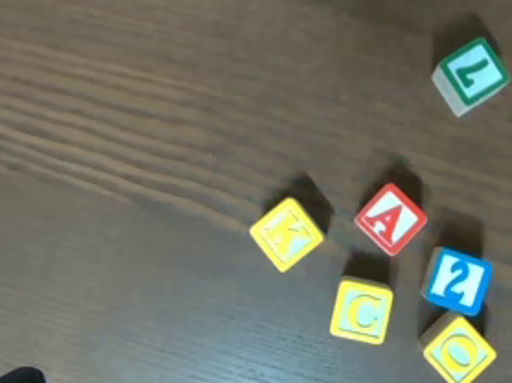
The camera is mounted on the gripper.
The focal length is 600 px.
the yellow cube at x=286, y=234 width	3.0 cm.
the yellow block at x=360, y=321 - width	2.9 cm.
